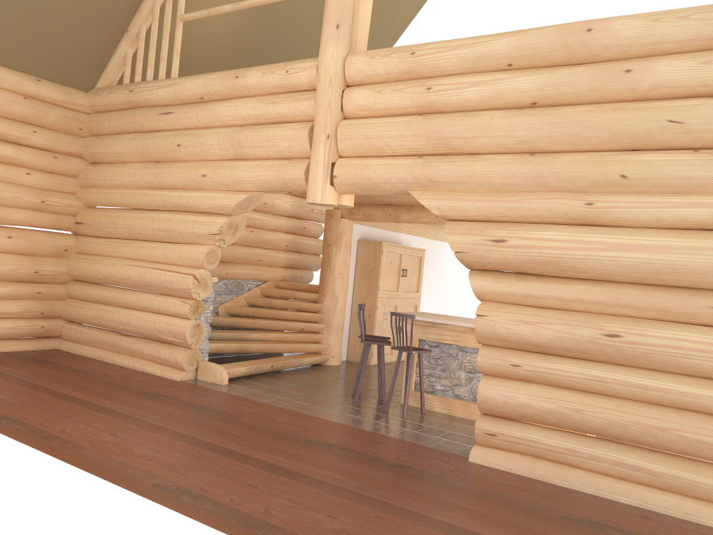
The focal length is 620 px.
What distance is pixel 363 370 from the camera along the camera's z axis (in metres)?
8.54

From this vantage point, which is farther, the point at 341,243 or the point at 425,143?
the point at 341,243

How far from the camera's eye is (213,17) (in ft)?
36.0

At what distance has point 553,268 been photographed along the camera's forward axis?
237 inches

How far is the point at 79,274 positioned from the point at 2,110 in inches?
109

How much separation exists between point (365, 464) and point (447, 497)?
963 millimetres

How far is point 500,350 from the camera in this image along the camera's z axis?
20.8ft

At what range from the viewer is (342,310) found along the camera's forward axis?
1166 centimetres

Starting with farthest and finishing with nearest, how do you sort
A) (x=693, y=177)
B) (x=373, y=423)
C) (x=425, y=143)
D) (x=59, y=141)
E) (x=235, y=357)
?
(x=235, y=357) > (x=59, y=141) > (x=373, y=423) > (x=425, y=143) > (x=693, y=177)

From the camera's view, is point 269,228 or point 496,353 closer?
point 496,353

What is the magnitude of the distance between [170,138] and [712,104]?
707 centimetres

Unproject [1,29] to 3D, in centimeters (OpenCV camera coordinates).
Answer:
(-519, -348, 903)

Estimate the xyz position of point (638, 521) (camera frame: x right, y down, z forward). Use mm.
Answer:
(2311, 2078, 5055)

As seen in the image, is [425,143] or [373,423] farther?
[373,423]

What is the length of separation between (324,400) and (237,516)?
4056mm

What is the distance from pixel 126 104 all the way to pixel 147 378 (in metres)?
4.50

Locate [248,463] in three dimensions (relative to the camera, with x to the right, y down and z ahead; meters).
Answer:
(-0.97, 1.76, 5.56)

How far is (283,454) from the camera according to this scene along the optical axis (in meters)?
5.92

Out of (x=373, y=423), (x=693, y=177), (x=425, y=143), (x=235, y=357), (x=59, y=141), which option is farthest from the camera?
(x=235, y=357)

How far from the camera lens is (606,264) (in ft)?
18.7

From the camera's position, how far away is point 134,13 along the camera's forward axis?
10.1m

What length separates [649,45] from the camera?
5732 millimetres

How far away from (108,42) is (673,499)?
10.1m
